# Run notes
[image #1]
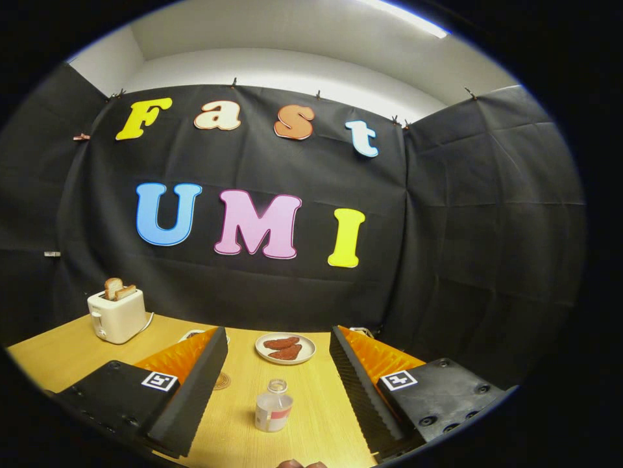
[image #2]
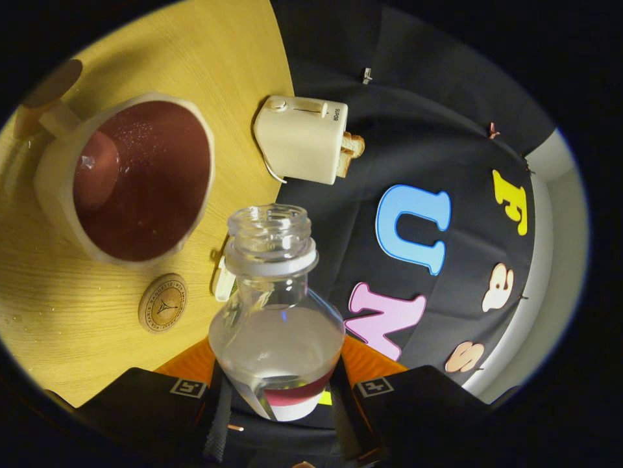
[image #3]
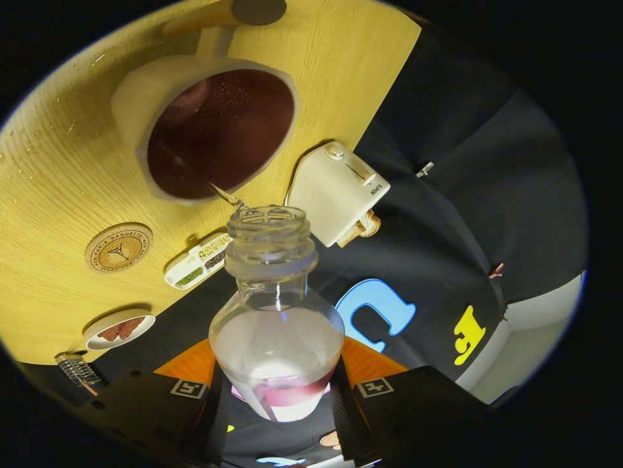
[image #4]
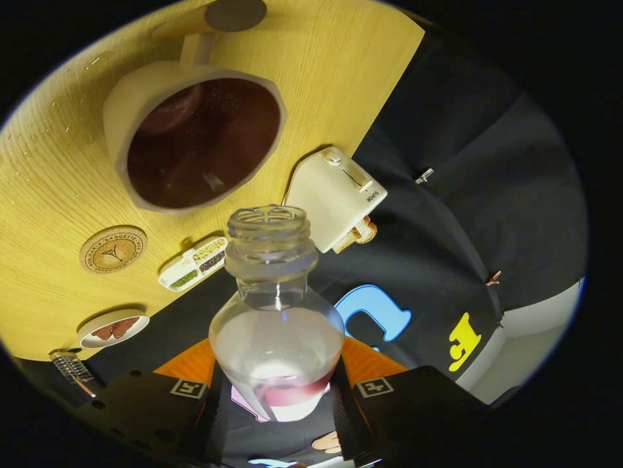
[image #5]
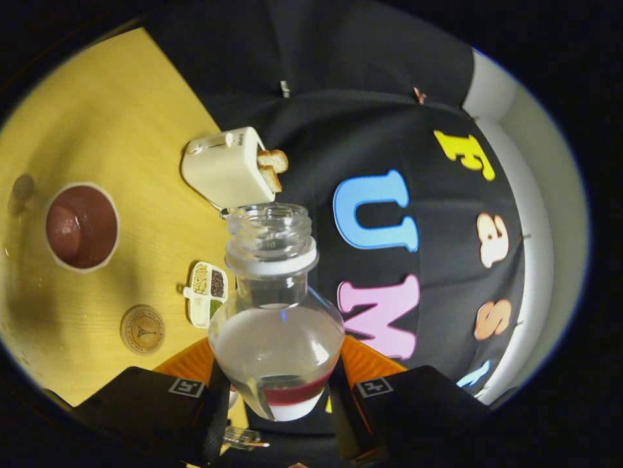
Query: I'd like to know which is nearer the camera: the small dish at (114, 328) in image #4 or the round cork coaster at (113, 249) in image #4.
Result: round cork coaster
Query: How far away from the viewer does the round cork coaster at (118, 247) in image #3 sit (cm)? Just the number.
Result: 16.5
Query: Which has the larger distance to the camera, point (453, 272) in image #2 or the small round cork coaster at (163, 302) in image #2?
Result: point (453, 272) in image #2
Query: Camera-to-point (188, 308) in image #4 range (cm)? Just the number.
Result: 53.5
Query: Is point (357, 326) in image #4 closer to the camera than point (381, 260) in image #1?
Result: yes
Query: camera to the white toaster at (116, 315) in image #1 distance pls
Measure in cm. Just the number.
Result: 36.5
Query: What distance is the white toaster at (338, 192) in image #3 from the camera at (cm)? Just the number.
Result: 36.0
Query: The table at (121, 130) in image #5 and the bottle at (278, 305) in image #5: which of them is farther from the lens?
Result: table
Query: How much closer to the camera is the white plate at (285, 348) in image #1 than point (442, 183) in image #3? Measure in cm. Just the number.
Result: 42.1
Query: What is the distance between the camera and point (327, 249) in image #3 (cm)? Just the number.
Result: 72.4
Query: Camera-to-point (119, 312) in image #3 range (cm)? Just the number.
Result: 22.3
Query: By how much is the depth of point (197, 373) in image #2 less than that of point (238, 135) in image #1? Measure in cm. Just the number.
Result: 77.5
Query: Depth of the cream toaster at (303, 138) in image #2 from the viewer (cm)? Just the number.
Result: 31.7
